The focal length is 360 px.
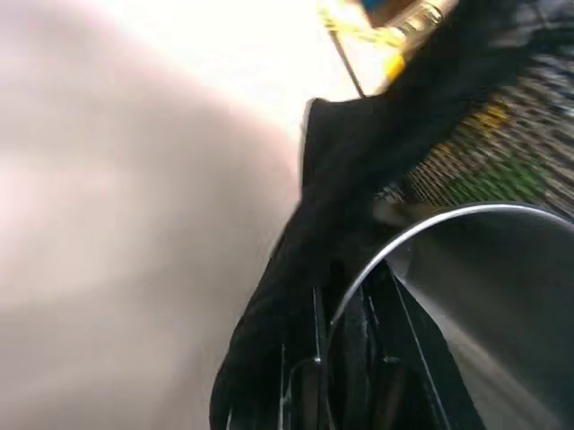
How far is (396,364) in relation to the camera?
0.185ft

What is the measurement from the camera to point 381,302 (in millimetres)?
63

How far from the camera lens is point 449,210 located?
0.063 m

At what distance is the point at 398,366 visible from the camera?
0.056 meters

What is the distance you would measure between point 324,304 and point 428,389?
0.021m

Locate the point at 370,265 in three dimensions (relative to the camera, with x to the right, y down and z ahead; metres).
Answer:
(0.016, 0.009, 0.064)

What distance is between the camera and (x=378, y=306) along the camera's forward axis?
6.2cm

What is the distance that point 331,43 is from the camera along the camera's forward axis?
0.322 meters

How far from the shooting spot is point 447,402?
0.051 m

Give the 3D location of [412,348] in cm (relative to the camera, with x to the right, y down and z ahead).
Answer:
(2.1, 2.2, 5.8)

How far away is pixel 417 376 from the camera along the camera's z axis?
5.4cm

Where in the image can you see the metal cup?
[489, 300]

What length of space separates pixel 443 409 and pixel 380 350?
0.012 metres
